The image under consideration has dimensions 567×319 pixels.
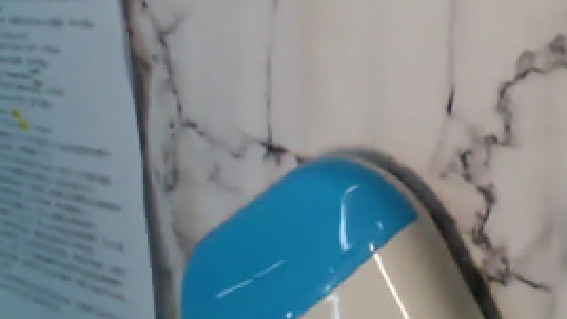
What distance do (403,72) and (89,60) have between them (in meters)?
0.196

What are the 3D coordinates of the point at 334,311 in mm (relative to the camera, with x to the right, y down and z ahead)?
(19, 56, 354)

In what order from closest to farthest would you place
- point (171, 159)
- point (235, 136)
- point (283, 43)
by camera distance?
point (283, 43), point (235, 136), point (171, 159)

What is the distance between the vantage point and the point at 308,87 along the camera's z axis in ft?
1.258

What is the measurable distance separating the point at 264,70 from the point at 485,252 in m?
0.123

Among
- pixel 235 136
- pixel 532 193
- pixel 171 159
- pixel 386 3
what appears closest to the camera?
pixel 532 193

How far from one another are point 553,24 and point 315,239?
0.395 ft

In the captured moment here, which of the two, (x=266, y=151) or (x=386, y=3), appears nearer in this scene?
(x=386, y=3)

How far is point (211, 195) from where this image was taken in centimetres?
44.2

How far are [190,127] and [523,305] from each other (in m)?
0.181

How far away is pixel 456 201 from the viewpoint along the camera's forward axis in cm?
34.2

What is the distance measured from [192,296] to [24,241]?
18.4cm

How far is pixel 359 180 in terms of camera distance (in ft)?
1.149

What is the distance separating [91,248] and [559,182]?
285mm

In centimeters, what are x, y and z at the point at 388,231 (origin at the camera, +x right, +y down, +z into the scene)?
(3.8, 2.6, 34.0)

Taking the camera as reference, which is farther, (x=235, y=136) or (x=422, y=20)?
(x=235, y=136)

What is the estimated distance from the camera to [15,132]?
55.0 centimetres

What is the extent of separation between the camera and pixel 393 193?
0.344 meters

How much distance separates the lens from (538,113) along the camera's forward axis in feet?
1.017

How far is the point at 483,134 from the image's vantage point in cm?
32.8

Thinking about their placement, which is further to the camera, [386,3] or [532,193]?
[386,3]

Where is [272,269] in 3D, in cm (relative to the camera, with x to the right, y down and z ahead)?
(-0.4, 4.3, 37.6)

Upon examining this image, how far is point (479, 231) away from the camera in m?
0.337
